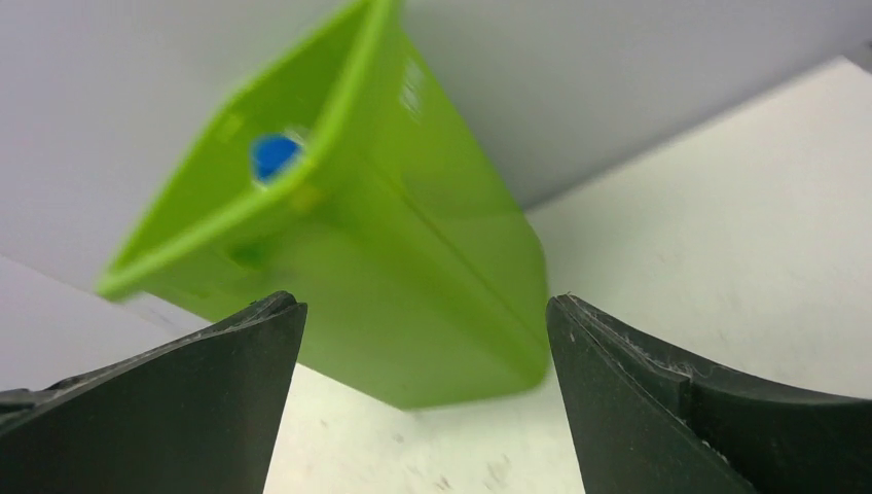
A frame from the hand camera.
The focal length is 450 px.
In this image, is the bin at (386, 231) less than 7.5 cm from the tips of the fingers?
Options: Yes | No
No
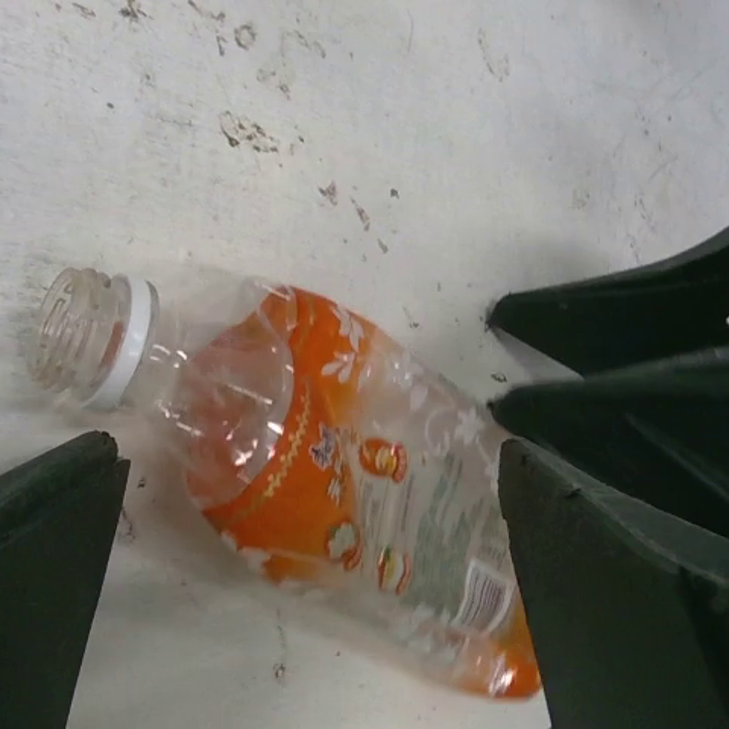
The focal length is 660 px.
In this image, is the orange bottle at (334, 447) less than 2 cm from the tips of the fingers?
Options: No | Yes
Yes
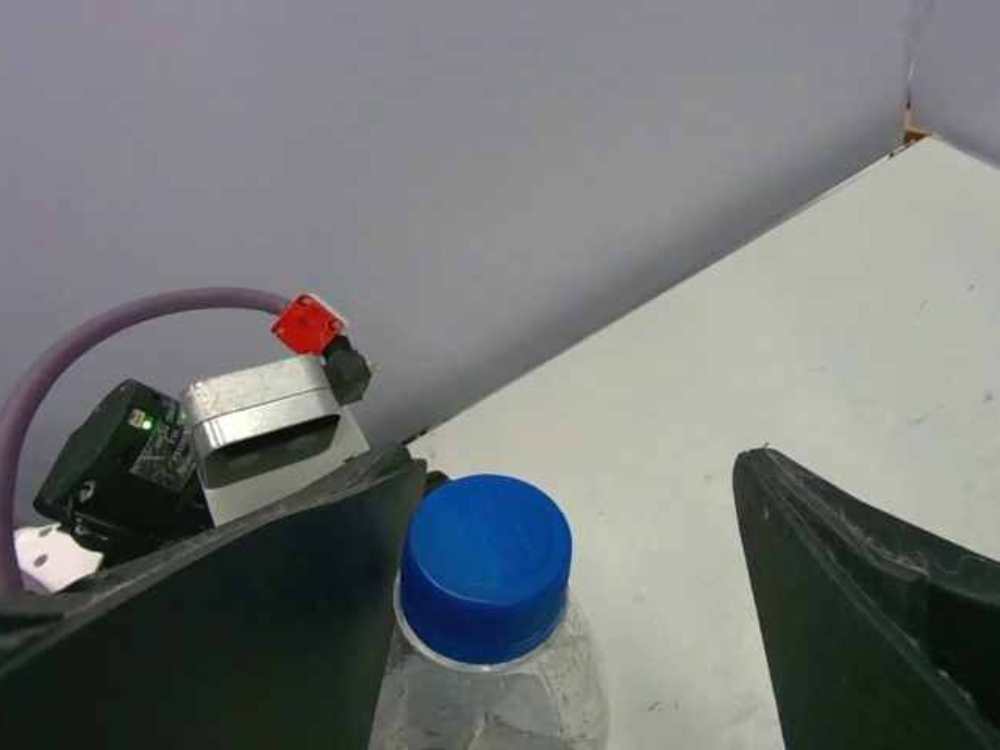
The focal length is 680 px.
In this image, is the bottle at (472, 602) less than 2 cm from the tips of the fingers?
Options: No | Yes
No
